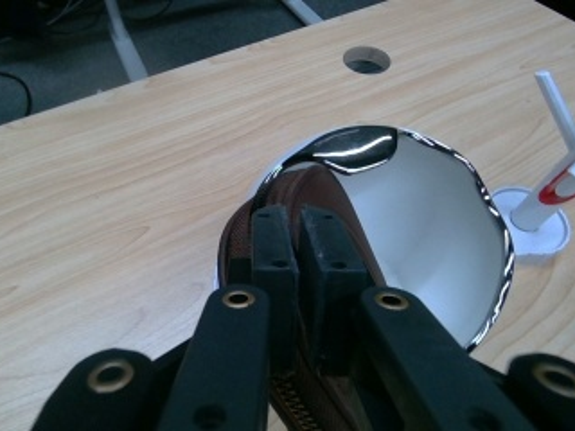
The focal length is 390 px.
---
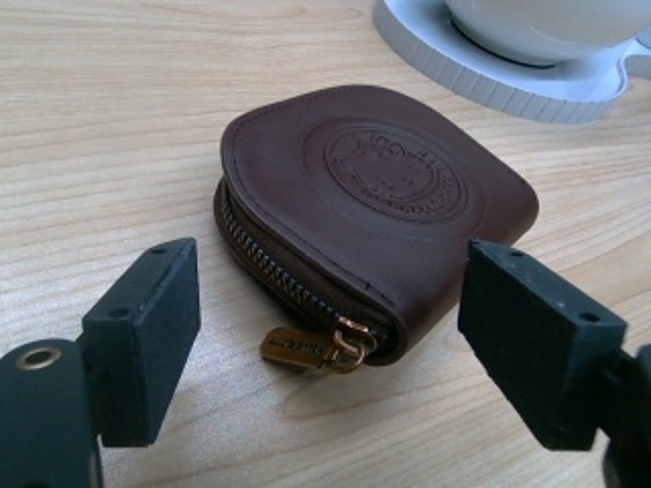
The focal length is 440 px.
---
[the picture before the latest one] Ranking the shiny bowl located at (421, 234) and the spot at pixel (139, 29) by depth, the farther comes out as the spot at pixel (139, 29).
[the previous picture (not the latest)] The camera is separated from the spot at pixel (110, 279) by 26.1 cm.
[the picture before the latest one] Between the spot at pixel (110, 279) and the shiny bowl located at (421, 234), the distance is 20.7 cm.
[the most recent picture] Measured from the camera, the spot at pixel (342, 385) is 12.5 cm away.
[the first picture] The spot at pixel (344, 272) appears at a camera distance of 7.8 cm.
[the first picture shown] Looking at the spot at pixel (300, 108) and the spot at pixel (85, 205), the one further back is the spot at pixel (300, 108).
